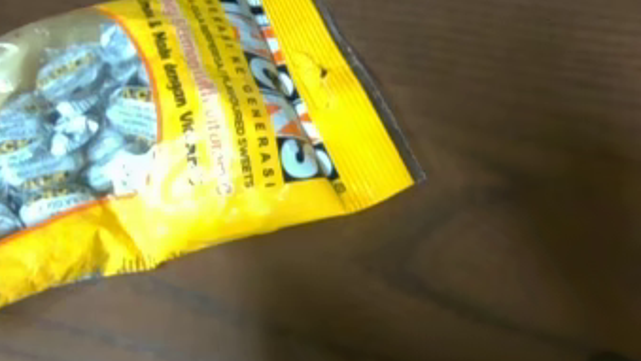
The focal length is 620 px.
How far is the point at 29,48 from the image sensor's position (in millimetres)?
191

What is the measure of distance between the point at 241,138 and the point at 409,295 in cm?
7.5

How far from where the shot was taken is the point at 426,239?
0.211 metres

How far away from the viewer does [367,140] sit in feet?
0.701

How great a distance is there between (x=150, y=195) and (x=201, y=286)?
0.126 ft

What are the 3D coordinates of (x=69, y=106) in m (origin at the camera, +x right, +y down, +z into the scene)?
(-0.079, -0.023, 0.188)

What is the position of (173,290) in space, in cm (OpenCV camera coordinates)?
(-5.0, 3.7, 20.3)

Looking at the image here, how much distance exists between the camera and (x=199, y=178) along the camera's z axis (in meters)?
0.184

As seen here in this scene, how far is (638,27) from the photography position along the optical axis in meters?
0.244

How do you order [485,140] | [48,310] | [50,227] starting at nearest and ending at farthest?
1. [50,227]
2. [48,310]
3. [485,140]

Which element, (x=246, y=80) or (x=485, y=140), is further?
(x=485, y=140)

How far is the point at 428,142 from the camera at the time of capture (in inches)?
8.84

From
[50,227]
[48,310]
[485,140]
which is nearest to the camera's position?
[50,227]

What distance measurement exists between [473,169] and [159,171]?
0.358 ft

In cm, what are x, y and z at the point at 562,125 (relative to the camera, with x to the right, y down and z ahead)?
(8.7, -2.0, 22.8)

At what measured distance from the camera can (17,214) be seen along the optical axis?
6.97 inches

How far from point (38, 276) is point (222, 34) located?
9.7 centimetres

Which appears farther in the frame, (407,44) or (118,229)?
(407,44)

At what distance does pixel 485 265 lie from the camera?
208mm

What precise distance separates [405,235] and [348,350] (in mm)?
43

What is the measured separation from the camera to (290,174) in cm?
18.7

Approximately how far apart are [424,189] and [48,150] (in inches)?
4.95
